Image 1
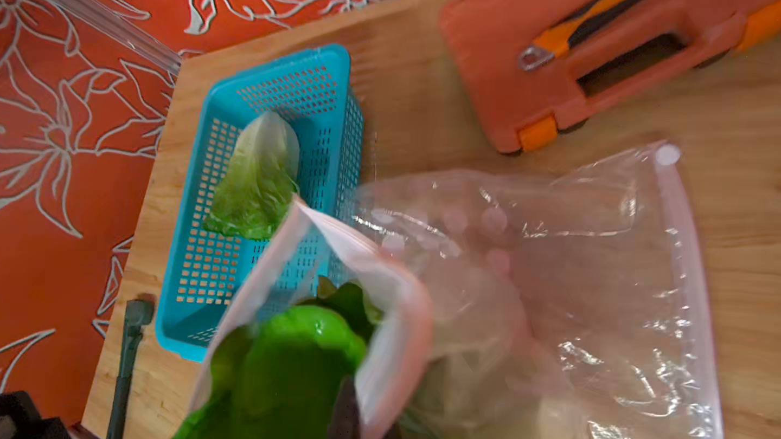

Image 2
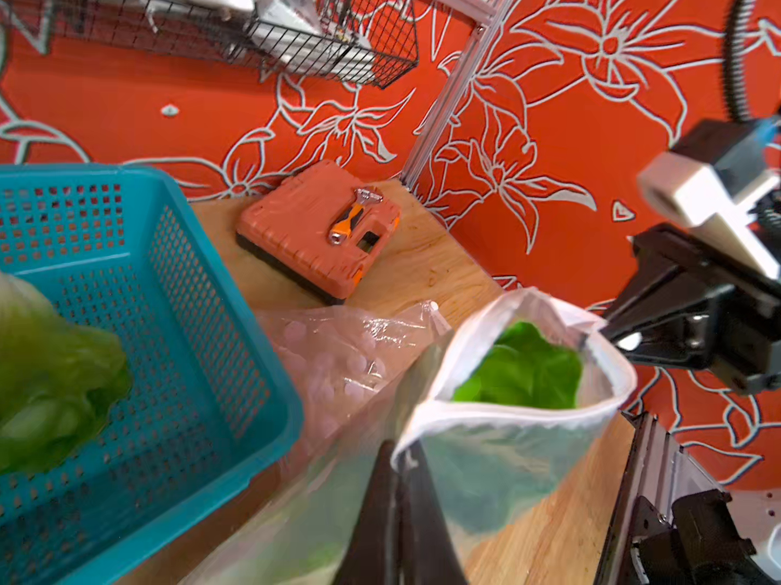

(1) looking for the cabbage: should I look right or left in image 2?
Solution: left
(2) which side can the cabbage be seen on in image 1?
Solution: left
